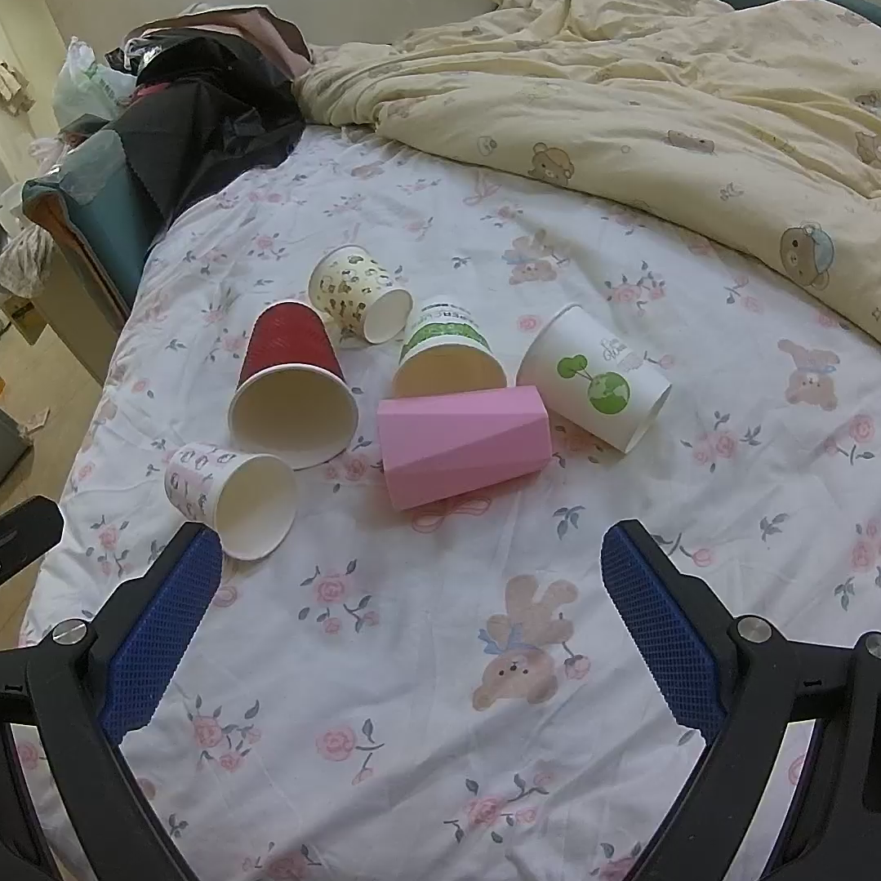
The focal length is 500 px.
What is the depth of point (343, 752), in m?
0.21
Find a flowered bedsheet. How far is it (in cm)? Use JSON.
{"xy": [432, 662], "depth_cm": 23.9}
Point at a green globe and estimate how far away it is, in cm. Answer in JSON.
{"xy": [602, 384], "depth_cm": 27.7}
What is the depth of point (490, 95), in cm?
56.1
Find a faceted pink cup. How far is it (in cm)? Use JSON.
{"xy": [462, 438], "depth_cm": 27.8}
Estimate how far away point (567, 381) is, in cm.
28.9
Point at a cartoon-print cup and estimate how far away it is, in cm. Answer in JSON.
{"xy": [358, 295], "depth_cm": 40.4}
